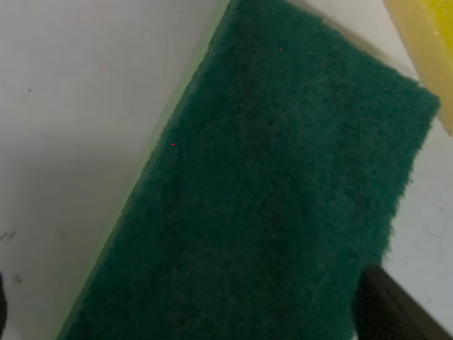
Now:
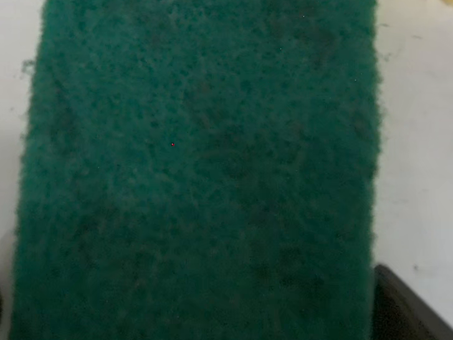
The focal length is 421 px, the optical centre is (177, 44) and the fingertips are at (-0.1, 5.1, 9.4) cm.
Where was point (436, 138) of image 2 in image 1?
[421, 222]
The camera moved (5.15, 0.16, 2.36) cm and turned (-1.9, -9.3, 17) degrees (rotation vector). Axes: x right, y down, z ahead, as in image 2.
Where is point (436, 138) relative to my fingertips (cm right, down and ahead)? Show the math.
Match in image 1: (421, 222)
Lens distortion: small
Without the rotation = (421, 222) rotated by (1.9, 9.3, -17) degrees = (565, 129)
Shift in x = 565 - 436 = 129 px
Pixels from centre = 565 - 177 = 388 px
Depth = (focal length * move right - pixels from centre * move ahead) / shift = (421 * 5.15 - 388 * 2.36) / 129 = (2168.15 - 915.68) / 129 = 1252.47 / 129 = 9.7 cm
Right of the camera: about 6.0 cm
Down from the camera: about 2.0 cm
Offset = (right, down, depth) - fingertips = (6.0, 2.0, 9.7) - (-0.1, 5.1, 9.4) = (6.1, -3.1, 0.3) cm
Between the fingers? no
